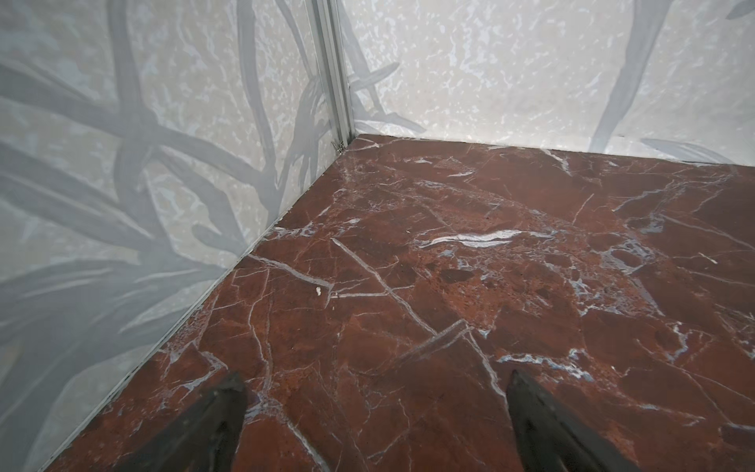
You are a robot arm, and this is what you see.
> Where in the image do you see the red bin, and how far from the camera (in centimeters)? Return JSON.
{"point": null, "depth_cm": null}
